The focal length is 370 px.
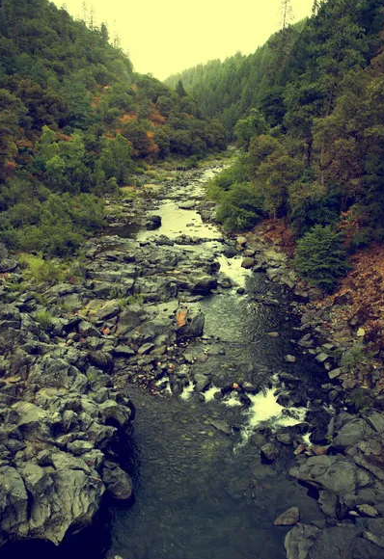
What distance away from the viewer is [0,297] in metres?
29.8

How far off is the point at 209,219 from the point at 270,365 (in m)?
38.3

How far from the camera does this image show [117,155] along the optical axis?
78.9 metres

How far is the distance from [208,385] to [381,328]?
14.0 m

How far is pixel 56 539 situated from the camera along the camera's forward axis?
1527cm

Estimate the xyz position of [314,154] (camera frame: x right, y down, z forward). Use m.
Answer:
(15.40, -15.78, 47.17)

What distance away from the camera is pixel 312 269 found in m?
36.4

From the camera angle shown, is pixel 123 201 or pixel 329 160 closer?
pixel 329 160

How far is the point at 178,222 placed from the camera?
60860 millimetres

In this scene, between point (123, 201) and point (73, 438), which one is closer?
point (73, 438)

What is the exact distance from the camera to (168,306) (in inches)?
1324

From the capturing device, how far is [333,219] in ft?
130

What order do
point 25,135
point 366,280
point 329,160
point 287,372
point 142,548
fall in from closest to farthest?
point 142,548 < point 287,372 < point 366,280 < point 329,160 < point 25,135

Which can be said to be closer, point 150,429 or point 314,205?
point 150,429

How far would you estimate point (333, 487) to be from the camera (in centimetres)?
1803

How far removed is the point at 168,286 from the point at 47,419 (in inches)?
774

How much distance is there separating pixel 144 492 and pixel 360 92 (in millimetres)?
38557

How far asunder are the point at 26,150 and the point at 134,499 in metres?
59.0

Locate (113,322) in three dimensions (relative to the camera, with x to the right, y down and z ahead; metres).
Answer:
(-6.48, 3.53, 30.87)

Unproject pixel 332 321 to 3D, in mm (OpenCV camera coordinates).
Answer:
(12137, 3622, 32436)

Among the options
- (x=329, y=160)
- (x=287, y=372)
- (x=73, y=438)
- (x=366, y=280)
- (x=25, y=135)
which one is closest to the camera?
(x=73, y=438)

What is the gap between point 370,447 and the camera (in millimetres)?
19453

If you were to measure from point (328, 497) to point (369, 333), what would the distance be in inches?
563
